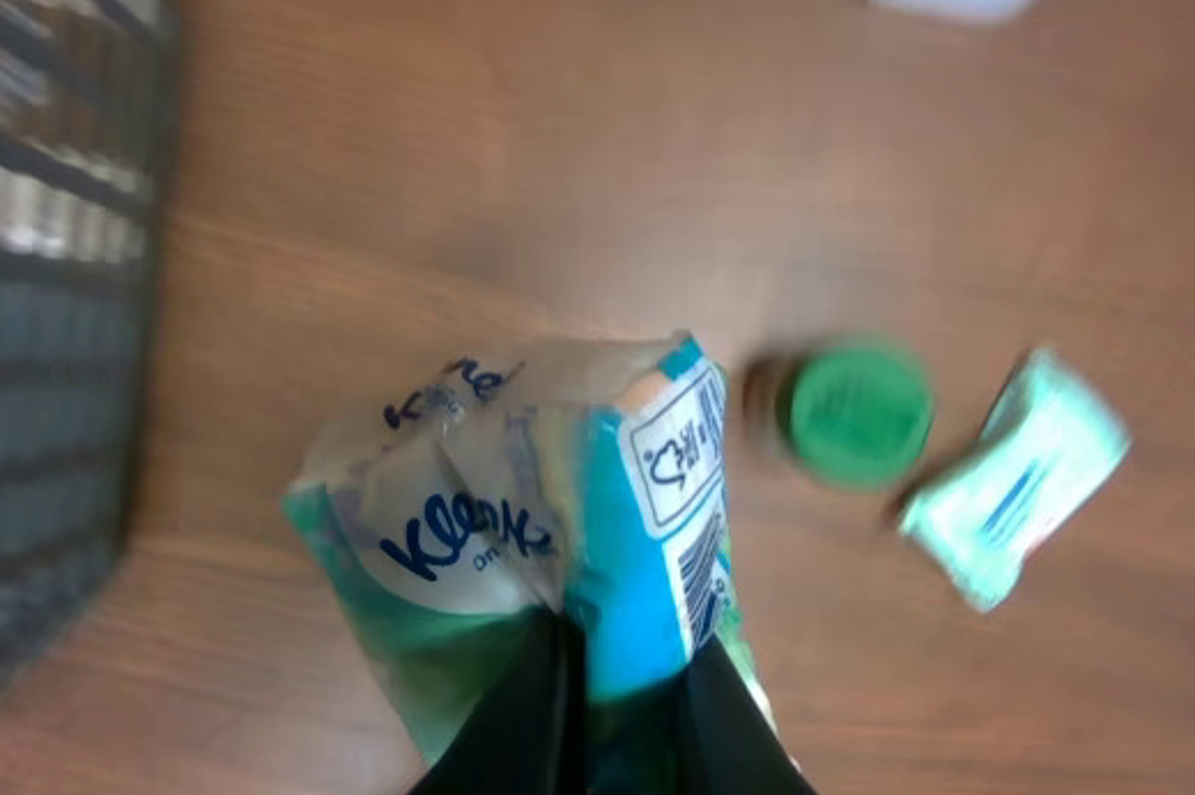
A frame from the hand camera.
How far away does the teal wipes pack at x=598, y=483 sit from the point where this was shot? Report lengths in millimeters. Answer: Around 76 mm.
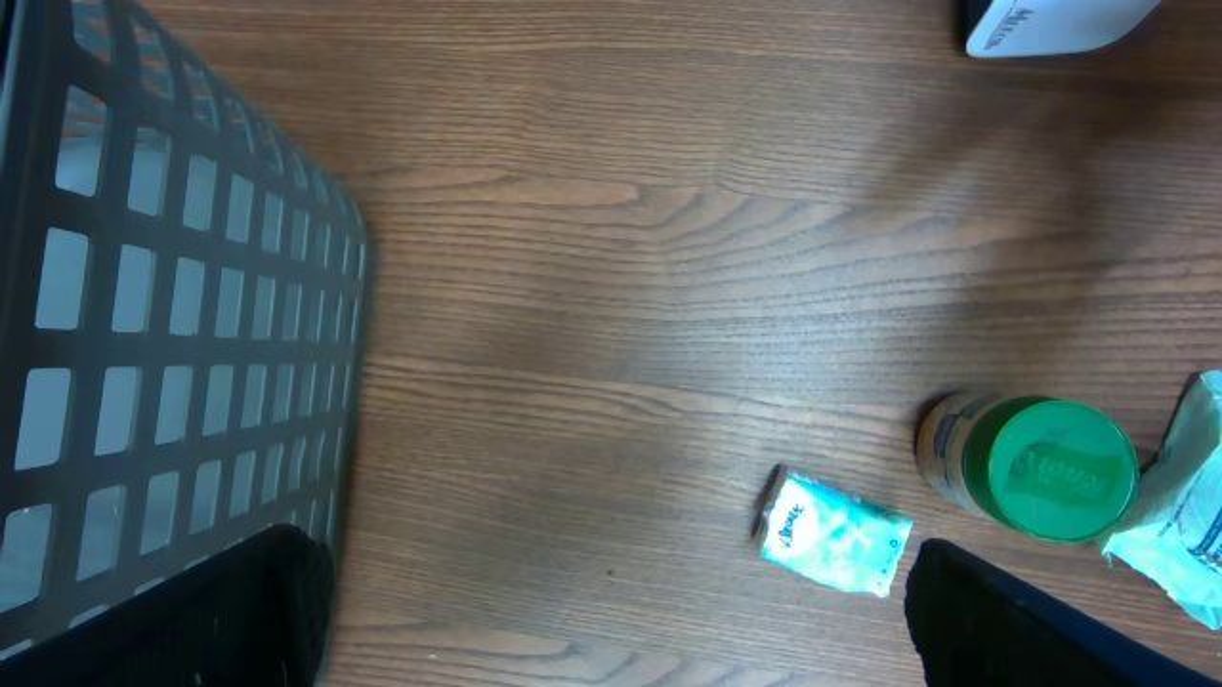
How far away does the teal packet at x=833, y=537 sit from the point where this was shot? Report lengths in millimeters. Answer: Around 343 mm.
